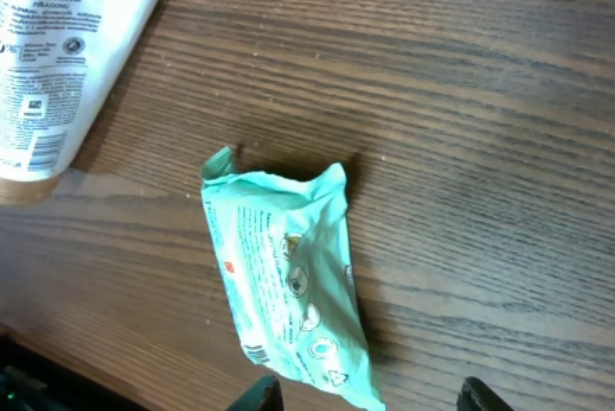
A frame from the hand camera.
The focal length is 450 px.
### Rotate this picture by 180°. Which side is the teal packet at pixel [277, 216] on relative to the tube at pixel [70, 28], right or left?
left

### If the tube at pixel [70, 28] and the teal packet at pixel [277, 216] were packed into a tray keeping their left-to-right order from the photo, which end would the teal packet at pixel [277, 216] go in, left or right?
right

